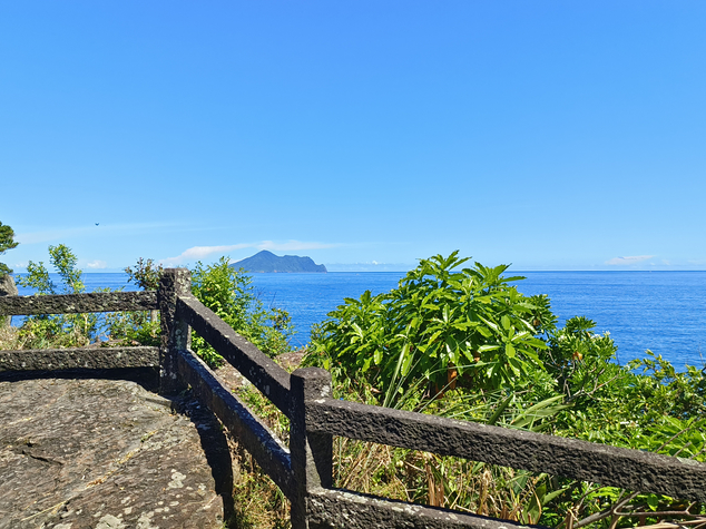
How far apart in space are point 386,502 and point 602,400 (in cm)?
317

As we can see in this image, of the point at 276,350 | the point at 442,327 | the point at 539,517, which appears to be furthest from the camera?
the point at 276,350

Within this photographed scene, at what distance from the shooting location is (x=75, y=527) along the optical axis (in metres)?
3.42

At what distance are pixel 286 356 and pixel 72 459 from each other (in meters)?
3.44

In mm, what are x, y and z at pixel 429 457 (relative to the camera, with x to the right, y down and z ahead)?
(502, 1276, 3532)

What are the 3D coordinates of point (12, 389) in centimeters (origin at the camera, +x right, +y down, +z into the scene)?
(-365, 134, 563)

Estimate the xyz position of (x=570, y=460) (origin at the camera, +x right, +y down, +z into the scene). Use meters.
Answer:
(0.95, 0.86, 2.35)

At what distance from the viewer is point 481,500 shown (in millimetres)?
3257

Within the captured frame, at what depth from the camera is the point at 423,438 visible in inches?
102

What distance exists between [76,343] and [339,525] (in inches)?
281

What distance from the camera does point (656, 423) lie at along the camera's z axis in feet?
15.3

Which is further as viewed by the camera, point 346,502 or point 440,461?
point 440,461

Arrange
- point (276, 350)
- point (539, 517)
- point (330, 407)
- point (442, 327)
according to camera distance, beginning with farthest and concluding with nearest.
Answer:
point (276, 350) > point (442, 327) > point (539, 517) > point (330, 407)

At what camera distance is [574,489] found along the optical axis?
147 inches

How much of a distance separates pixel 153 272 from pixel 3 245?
26.3 meters

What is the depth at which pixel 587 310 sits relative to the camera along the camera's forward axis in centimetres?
5145

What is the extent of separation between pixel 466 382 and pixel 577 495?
1.55 metres

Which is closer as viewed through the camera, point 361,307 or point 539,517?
point 539,517

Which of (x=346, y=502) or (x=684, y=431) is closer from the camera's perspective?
(x=346, y=502)

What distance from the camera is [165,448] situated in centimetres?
426

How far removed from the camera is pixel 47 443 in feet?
14.8

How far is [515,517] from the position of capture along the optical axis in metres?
3.31

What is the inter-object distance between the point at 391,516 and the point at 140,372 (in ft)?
13.8
